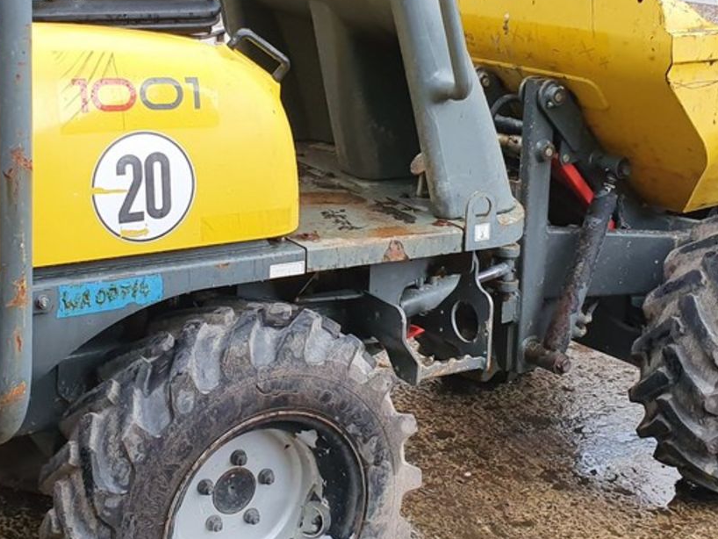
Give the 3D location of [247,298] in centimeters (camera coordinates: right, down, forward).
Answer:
(-27, 7, 313)

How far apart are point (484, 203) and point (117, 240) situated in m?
1.10

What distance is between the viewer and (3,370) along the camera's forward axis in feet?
8.26

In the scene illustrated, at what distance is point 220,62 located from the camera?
2801 millimetres

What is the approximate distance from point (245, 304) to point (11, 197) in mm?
729

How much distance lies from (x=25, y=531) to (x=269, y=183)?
1.49 metres

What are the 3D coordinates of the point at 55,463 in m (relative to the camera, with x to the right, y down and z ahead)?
(-0.65, 0.41, 2.74)

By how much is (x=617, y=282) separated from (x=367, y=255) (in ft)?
4.18

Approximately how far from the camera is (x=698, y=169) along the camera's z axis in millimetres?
3815

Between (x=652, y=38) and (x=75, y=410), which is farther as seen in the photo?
(x=652, y=38)

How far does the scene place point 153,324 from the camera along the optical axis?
9.68 feet

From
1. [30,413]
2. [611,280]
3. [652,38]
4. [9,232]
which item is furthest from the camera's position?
[611,280]

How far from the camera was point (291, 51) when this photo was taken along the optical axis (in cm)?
418

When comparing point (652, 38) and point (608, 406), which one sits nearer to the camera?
point (652, 38)

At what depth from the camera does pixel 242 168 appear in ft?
9.23

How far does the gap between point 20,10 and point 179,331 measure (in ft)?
2.75

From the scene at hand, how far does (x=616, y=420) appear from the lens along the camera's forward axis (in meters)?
4.77

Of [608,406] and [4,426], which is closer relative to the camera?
[4,426]

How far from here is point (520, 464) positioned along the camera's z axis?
437 cm

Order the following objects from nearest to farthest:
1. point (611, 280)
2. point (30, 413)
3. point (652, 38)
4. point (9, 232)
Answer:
point (9, 232)
point (30, 413)
point (652, 38)
point (611, 280)

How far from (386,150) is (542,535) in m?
1.23

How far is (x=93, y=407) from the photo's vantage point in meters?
2.74

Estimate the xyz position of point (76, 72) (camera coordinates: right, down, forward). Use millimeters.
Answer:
(-575, -401, 2565)
